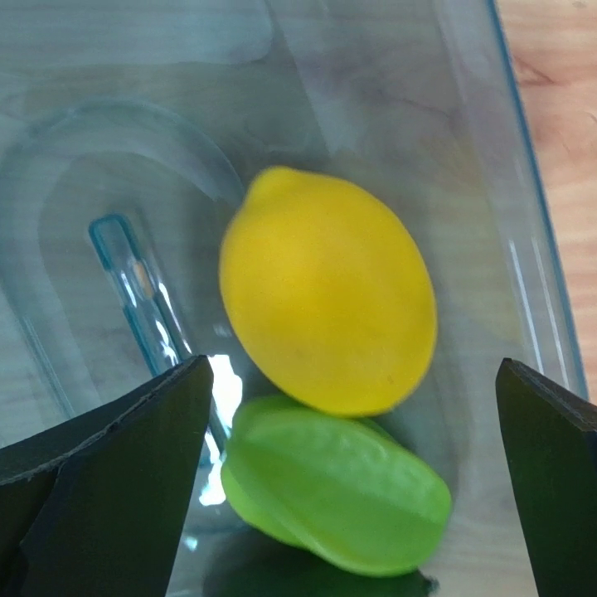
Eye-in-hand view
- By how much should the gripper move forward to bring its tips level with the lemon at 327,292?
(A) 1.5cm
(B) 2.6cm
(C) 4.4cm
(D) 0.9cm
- (B) 2.6cm
